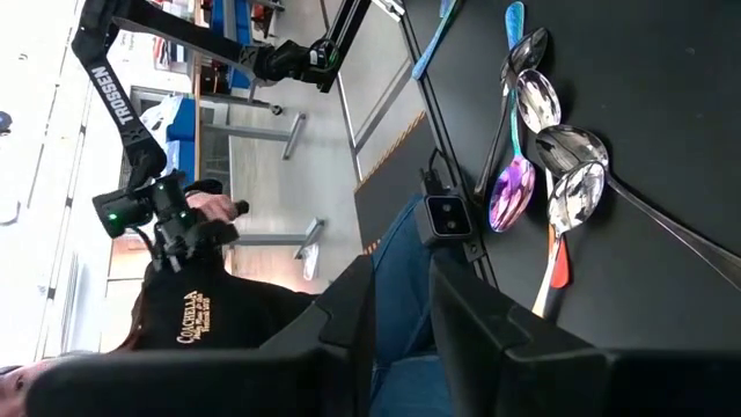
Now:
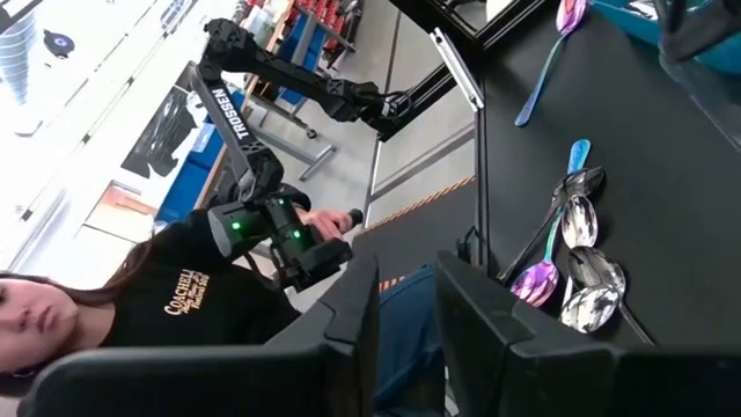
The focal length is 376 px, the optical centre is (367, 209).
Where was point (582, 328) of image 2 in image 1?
[576, 218]
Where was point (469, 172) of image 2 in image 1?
hidden
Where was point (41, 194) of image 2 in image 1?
[54, 269]
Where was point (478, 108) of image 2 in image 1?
[400, 16]
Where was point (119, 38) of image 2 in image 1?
[53, 91]
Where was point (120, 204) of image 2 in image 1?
[132, 248]
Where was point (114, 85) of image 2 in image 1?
[68, 139]
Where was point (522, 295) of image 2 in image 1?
[501, 207]
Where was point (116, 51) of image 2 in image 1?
[54, 106]
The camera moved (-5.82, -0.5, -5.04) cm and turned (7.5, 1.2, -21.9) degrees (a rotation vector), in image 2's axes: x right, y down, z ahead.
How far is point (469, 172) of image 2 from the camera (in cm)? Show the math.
Same point in image 1: hidden, so can't triangulate
Estimated depth ≈ 176.3 cm
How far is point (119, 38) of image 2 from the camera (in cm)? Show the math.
Same point in image 1: (53, 91)
Lens distortion: small
Without the rotation = (53, 91) rotated by (-7.5, -1.2, 21.9) degrees = (112, 36)
Shift in x = 112 - 119 = -7 px, too small to triangulate
Estimated depth ≈ 348.2 cm
